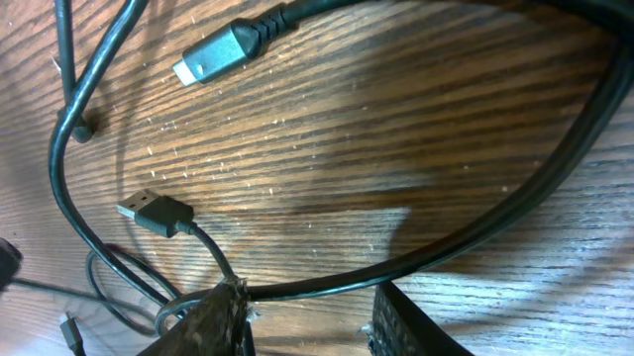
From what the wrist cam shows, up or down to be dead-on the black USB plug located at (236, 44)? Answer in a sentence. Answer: In image space, the end effector points at the black USB plug located at (236, 44) after moving up.
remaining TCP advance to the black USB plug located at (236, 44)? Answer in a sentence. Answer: Looking down the gripper's axis, the fingertips are behind the black USB plug located at (236, 44) by 2.2 cm.
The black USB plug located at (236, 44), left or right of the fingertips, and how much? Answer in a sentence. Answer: I need to move sideways to line up with the black USB plug located at (236, 44), and the move is 2.1 cm left.
